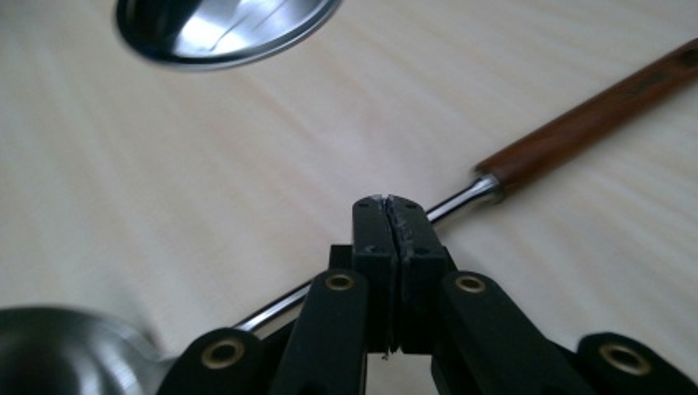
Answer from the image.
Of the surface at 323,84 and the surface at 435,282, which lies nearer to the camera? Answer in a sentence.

The surface at 435,282 is closer to the camera.

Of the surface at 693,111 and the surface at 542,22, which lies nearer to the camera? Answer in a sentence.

The surface at 693,111 is closer to the camera.

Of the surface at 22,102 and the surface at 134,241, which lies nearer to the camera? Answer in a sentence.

The surface at 134,241 is closer to the camera.

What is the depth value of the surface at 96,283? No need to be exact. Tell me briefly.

Maybe 6 inches.

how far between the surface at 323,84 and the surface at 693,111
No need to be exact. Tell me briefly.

Best guess: 6 inches.

